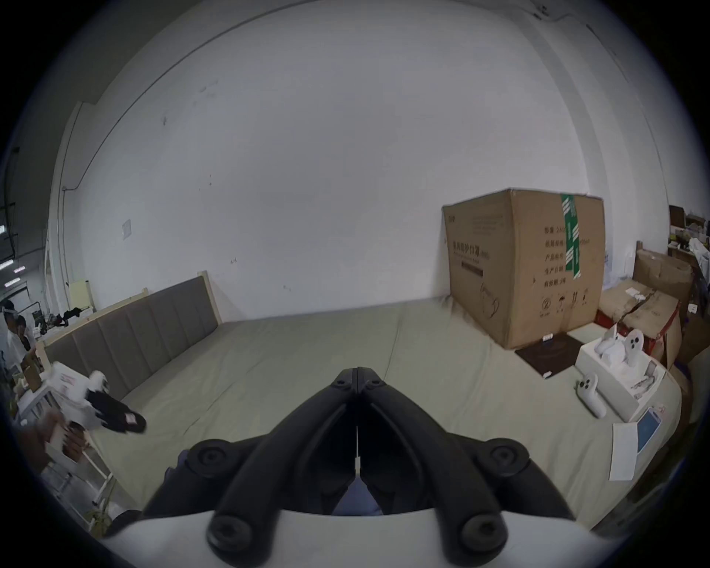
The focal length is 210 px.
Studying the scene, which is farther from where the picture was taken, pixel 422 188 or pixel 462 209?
pixel 422 188

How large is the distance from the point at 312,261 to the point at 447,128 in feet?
3.61

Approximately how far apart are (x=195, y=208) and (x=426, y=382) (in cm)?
162.5

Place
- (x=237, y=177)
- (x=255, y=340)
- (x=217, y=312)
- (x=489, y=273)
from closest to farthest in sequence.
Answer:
(x=489, y=273)
(x=255, y=340)
(x=237, y=177)
(x=217, y=312)

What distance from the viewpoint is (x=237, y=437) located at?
1.227 feet

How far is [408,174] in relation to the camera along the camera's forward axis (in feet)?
3.27

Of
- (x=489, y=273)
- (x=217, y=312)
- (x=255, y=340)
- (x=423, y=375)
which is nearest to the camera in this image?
(x=423, y=375)

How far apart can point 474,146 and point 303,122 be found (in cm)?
99.3

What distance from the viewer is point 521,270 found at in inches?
18.93

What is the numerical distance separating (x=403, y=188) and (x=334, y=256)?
0.52 meters

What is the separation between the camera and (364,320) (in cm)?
98.1

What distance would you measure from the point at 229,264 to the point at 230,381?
2.717ft

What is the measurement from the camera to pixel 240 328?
1121 millimetres

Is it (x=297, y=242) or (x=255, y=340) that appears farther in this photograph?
(x=297, y=242)

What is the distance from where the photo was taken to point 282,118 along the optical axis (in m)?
0.94

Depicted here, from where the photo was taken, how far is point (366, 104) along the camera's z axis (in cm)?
90.0

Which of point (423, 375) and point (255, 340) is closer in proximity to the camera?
point (423, 375)

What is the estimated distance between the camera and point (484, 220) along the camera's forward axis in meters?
0.62

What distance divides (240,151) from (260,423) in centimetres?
139.5

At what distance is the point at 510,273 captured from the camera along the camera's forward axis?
509 millimetres

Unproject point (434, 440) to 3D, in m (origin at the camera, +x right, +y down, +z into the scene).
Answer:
(0.025, 0.049, 0.051)

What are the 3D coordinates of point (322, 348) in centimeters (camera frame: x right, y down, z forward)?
(-12.5, 25.0, 78.6)

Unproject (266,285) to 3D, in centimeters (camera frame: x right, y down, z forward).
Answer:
(-54.1, 0.8, 120.9)
